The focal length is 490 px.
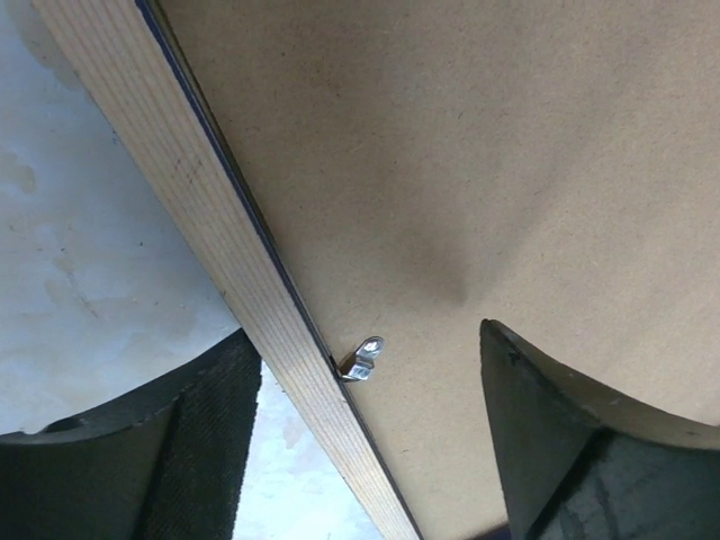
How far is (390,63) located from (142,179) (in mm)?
63

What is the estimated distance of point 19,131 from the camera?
0.10 m

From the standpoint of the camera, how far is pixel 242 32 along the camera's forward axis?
0.10 m

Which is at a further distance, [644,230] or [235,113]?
[644,230]

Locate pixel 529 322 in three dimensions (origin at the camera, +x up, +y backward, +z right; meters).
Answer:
(-0.019, -0.177, 0.062)

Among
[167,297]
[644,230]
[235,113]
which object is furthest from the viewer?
[644,230]

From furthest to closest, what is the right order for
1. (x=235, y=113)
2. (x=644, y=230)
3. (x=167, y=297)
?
(x=644, y=230)
(x=167, y=297)
(x=235, y=113)

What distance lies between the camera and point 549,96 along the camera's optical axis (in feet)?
0.41

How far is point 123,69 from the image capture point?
90mm

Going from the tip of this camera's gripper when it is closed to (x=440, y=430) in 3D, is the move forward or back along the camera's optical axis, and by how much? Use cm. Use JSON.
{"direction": "forward", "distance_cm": 5.5}

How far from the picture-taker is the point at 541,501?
93mm

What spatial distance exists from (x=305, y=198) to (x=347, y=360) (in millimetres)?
63

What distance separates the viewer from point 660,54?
0.410 feet

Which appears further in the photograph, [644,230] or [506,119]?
[644,230]

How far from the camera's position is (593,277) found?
17.2 centimetres

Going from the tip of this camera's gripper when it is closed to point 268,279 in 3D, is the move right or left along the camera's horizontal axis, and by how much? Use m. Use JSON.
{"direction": "left", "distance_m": 0.027}

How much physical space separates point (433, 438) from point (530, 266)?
0.297 feet

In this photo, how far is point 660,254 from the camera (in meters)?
0.17

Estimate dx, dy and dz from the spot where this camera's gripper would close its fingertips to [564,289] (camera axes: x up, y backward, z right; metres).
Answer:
(0.012, -0.022, 0.069)

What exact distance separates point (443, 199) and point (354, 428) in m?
0.09

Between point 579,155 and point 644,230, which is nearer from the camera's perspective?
point 579,155

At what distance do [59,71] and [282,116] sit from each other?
45 millimetres

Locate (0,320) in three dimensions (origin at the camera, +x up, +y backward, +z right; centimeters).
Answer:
(-1.3, -12.5, -9.2)

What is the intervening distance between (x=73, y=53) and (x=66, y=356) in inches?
3.41

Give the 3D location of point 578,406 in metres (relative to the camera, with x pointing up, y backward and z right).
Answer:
(-0.023, -0.082, 0.037)

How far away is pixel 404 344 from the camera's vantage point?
0.17 metres

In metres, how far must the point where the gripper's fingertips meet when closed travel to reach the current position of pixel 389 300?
0.01
